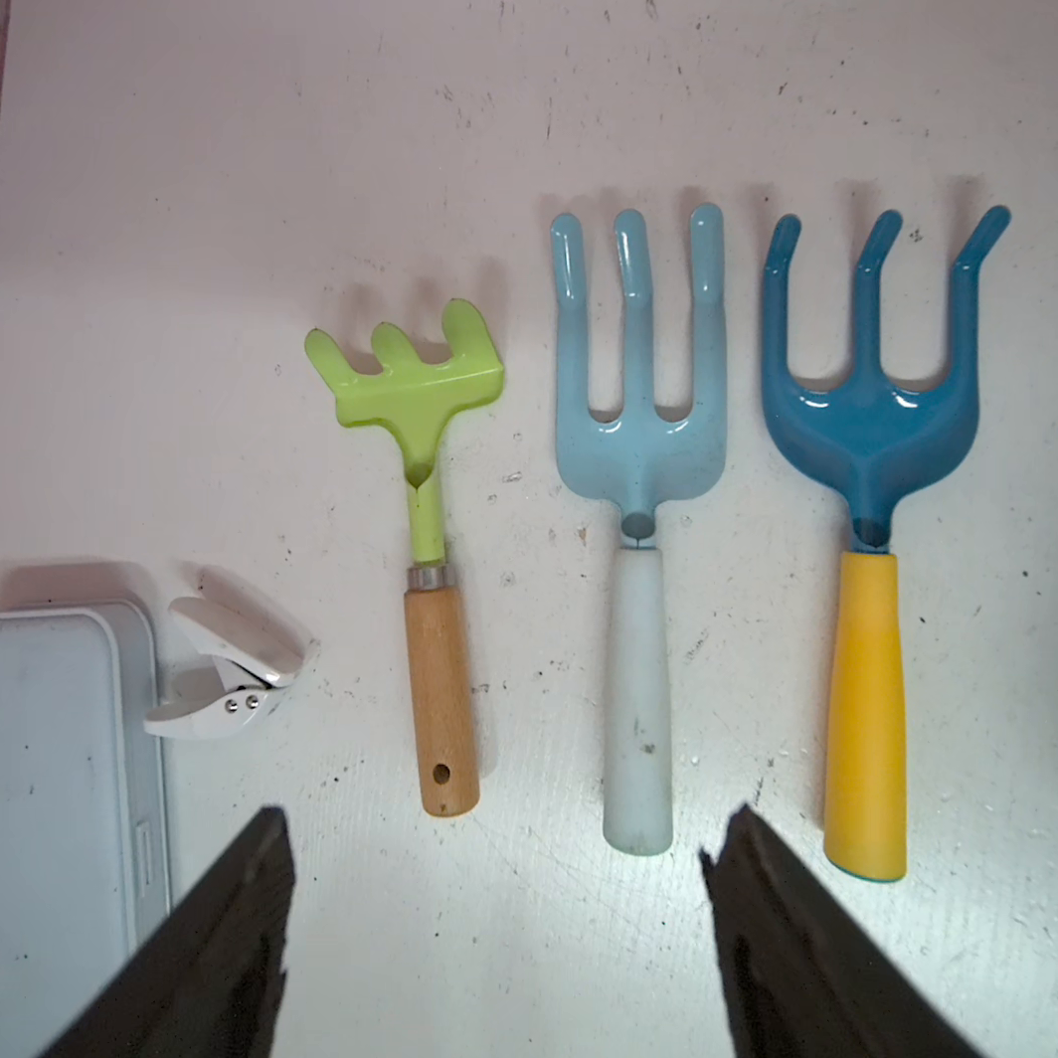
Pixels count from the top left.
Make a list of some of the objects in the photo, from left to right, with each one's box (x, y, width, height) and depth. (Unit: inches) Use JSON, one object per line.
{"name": "white clip", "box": [143, 597, 161, 144], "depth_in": 10.5}
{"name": "green rake wooden handle", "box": [405, 584, 75, 233], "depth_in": 9.8}
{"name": "light blue garden fork", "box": [551, 204, 176, 651], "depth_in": 9.9}
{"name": "blue fork yellow handle", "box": [761, 207, 249, 674], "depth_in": 9.3}

